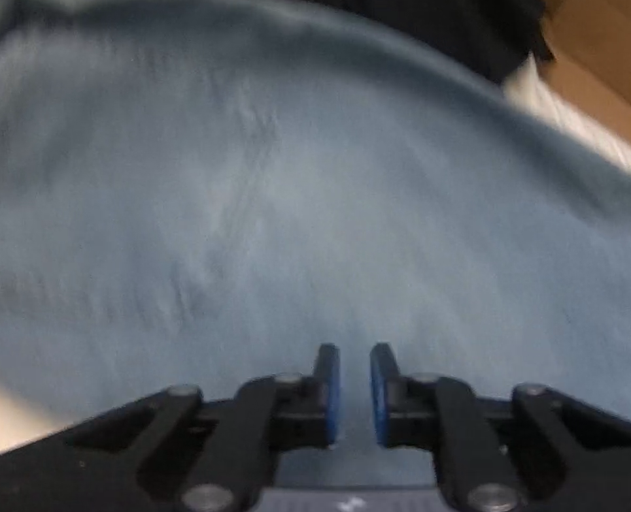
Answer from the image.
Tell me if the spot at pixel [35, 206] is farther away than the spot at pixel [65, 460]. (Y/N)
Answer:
Y.
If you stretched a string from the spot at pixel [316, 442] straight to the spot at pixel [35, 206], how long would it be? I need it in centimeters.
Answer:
Around 17.1 cm, point to point.
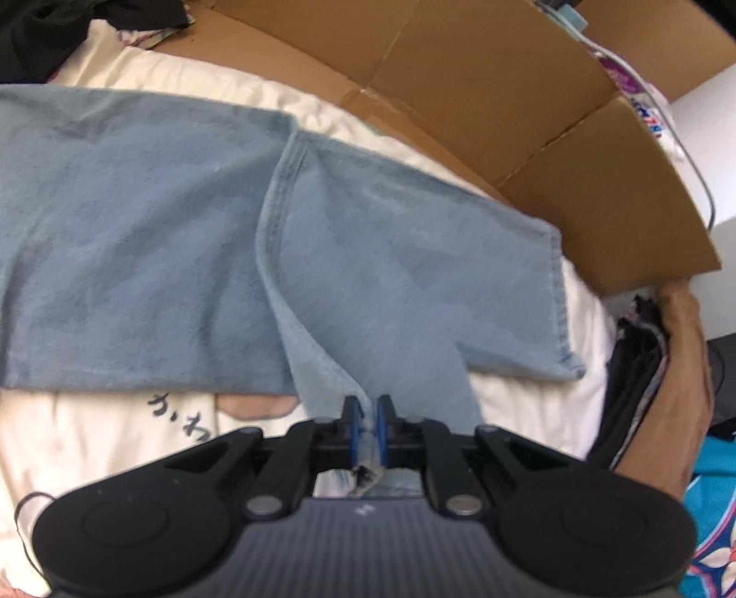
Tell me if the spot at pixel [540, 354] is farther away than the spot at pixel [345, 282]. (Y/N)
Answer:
Y.
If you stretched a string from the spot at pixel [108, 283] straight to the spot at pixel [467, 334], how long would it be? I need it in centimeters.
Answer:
Around 26.4 cm, point to point.
